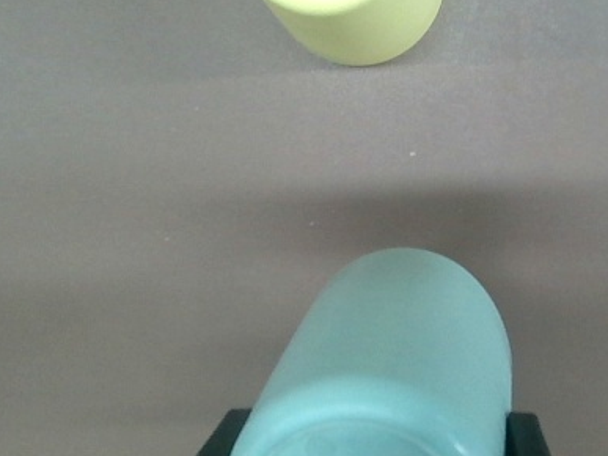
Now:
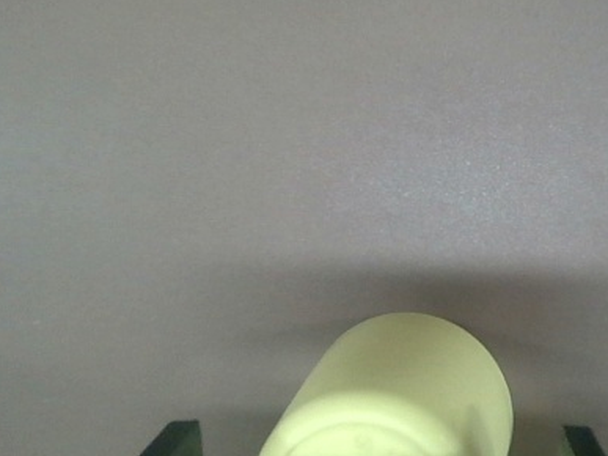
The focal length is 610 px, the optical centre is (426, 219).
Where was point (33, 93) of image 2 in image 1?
out of view
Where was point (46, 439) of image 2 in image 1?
[44, 45]
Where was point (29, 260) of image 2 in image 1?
out of view
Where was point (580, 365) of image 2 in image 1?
out of view
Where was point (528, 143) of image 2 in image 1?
out of view
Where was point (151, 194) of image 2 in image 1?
out of view
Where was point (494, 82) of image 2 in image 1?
out of view
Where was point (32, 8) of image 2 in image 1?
out of view
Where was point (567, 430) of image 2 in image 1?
on the gripper
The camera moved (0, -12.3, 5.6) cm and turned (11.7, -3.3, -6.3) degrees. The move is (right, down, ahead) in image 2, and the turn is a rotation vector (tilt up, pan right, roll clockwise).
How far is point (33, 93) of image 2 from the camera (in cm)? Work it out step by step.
Match in image 1: out of view, so can't triangulate
Depth ≈ 24.0 cm
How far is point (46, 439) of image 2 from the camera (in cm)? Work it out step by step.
Match in image 1: (44, 45)
Lens distortion: small
Without the rotation = (44, 45) rotated by (-11.7, 3.3, 6.3) degrees = (119, 142)
Parallax in y = 142 - 439 = -297 px
Pixels from centre = 142 - 219 = -77 px
Depth = (focal length * move down - pixels from centre * move ahead) / parallax = (610 * (-12.3) - (-77) * 5.6) / (-297) = (-7503 - (-431.2)) / (-297) = -7071.8 / (-297) = 23.8 cm
